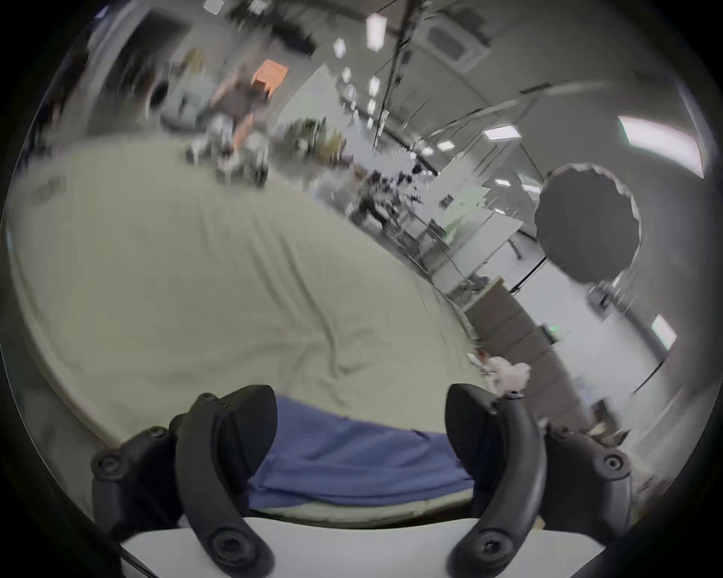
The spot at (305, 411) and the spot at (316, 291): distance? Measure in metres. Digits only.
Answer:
0.246
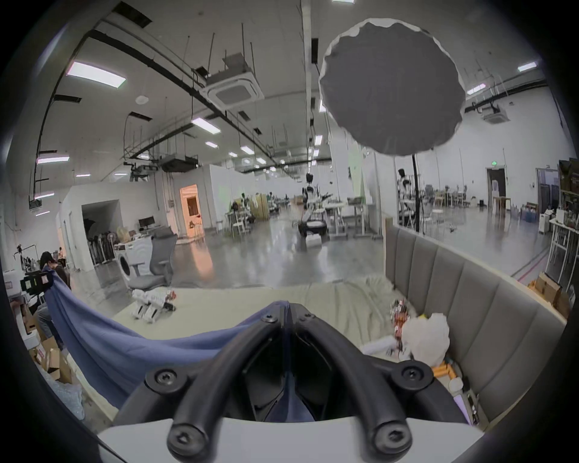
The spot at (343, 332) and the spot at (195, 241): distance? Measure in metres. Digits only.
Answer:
6.290
